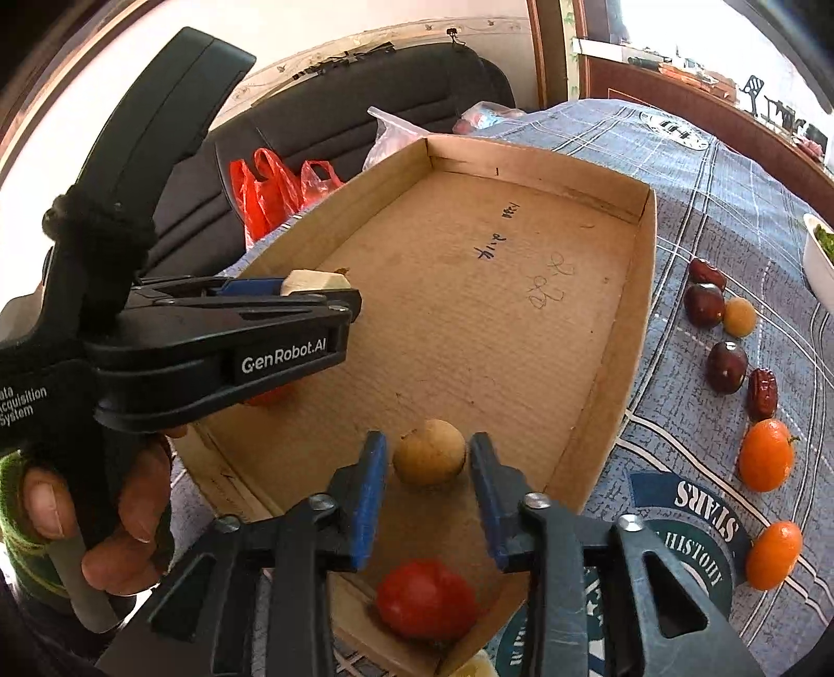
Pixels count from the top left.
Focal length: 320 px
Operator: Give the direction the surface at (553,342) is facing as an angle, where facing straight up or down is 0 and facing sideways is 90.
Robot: 0°.
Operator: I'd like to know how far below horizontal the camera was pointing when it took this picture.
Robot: 55°.
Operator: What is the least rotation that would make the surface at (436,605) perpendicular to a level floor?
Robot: 64°.
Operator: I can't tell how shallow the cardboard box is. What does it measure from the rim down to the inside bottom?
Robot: 1.1 inches.
